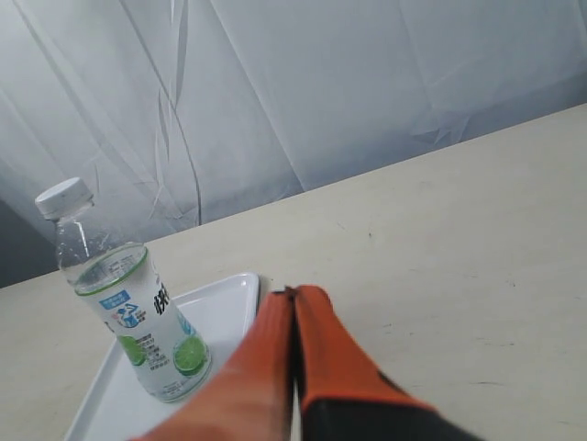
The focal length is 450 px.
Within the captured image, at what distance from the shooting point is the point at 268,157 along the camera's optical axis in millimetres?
794

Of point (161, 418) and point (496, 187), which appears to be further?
point (496, 187)

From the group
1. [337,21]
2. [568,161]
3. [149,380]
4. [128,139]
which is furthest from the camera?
[128,139]

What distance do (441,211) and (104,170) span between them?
62.2cm

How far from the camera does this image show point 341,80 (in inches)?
27.76

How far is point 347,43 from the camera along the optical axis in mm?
674

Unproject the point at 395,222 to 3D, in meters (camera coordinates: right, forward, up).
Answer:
(0.128, 0.558, -0.025)

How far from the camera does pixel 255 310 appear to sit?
1.674 ft

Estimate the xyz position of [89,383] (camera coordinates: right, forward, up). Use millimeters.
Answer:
(-234, 527, -209)

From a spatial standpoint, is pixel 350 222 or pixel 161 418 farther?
pixel 350 222

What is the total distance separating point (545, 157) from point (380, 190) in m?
0.207

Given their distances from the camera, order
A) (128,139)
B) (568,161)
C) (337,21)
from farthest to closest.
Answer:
(128,139)
(337,21)
(568,161)

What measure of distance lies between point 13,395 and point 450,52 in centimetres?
74.6

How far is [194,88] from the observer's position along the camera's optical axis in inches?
29.25

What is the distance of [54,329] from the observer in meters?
0.682

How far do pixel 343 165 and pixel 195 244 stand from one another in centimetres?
28.4

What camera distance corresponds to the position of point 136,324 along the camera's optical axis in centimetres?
40.0

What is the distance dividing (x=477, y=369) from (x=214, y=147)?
1.894ft

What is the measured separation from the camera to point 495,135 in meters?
0.646

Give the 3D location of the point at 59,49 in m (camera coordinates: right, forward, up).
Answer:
(-0.376, 0.737, 0.247)

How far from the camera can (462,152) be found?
0.647 metres

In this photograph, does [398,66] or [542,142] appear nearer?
[542,142]

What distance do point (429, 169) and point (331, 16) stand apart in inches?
10.26
